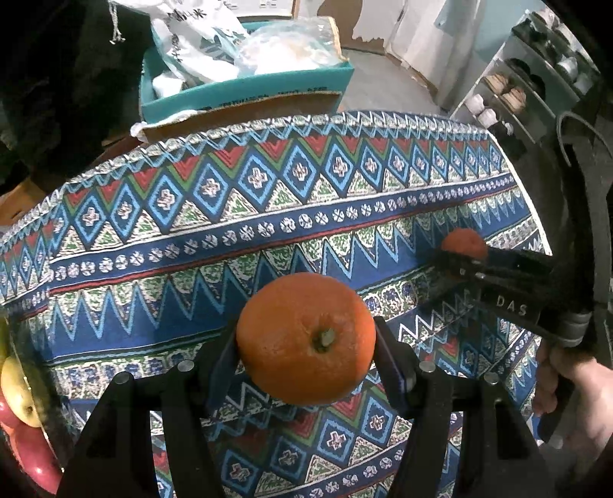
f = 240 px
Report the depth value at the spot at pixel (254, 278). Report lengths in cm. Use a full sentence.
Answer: The spot at pixel (254, 278) appears at a camera distance of 16.1 centimetres.
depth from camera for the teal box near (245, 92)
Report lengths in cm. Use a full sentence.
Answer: From the viewpoint of this photo, the teal box near (245, 92) is 27.2 centimetres away.
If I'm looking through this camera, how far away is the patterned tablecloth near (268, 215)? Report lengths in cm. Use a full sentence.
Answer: The distance between the lens and the patterned tablecloth near (268, 215) is 17.5 centimetres.
